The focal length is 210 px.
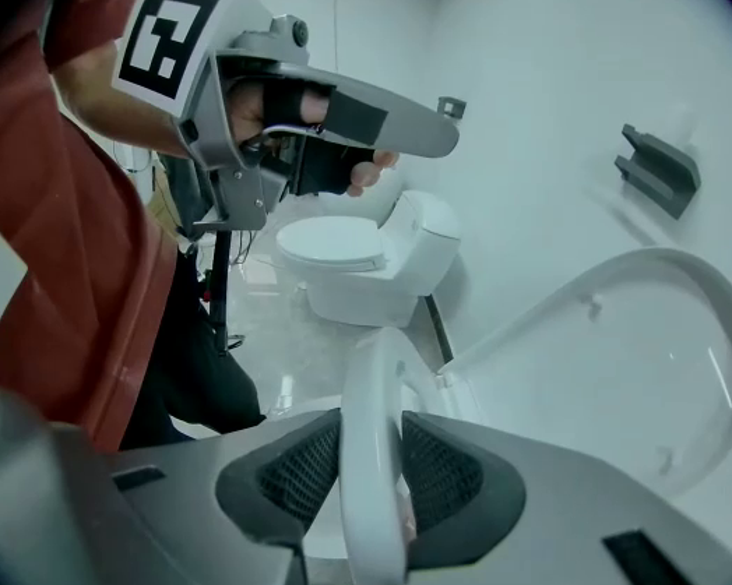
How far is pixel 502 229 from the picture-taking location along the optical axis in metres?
0.68

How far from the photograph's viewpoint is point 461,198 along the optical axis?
0.94 metres

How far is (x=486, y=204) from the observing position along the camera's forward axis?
76.0 cm

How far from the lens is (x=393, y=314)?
1039 mm

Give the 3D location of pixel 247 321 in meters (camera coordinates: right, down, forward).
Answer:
(-0.621, 0.145, 1.029)

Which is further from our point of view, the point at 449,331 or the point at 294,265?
the point at 449,331

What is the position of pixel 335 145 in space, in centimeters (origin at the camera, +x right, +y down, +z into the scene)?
(-2.0, -9.8, 12.8)

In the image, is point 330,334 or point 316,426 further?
point 330,334

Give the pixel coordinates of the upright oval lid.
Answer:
[626,365]

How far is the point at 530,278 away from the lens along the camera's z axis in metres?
0.55

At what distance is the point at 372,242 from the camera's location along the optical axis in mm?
826

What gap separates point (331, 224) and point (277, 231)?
3.108ft

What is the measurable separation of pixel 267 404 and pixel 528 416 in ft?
2.95

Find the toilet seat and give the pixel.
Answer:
(372, 376)

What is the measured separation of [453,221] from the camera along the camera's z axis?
721 mm

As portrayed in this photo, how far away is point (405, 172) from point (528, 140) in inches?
53.97

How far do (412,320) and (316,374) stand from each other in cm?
59.7

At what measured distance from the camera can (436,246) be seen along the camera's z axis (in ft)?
2.33

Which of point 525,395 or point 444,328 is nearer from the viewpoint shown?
point 525,395
